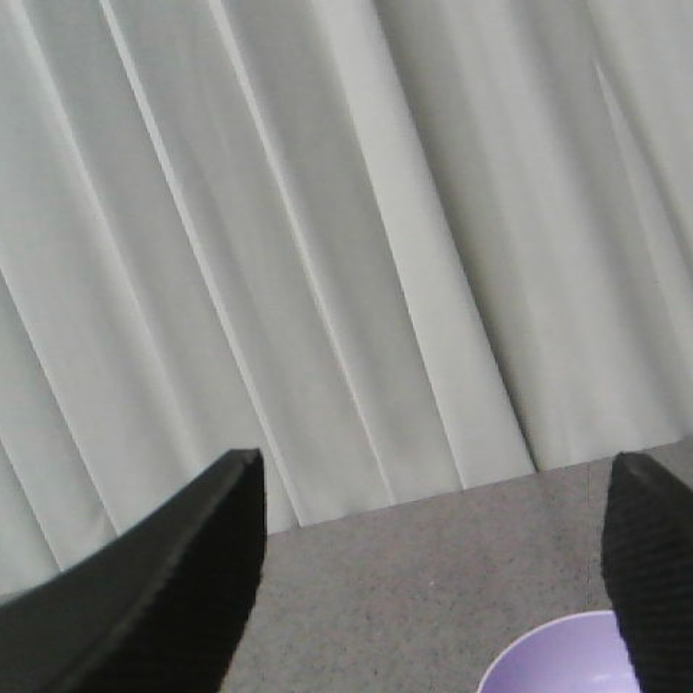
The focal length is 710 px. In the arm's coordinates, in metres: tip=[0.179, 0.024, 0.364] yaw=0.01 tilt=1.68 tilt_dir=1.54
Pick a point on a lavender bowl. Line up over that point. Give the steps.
Lavender bowl: at (576, 653)
Going straight down, the gripper lands: below the image
Gap right in the image ≈ 0.018 m
Gap up in the image ≈ 0.288 m
Image right, in the arm's axes = (cos(yaw), sin(yaw)) = (cos(0.01), sin(0.01)) = (1.000, 0.010)
Image up, in the arm's axes = (-sin(yaw), cos(yaw)) = (-0.010, 1.000)
Move = gap right × image right + gap up × image up = 0.018 × (1.000, 0.010) + 0.288 × (-0.010, 1.000) = (0.015, 0.288) m
New position = tip + move = (0.179, 0.024) + (0.015, 0.288) = (0.194, 0.312) m
Distance to move = √(0.015² + 0.288²) = 0.288 m
Lined up to begin with (within 0.02 m)? 0.288 ≥ 0.02, so no
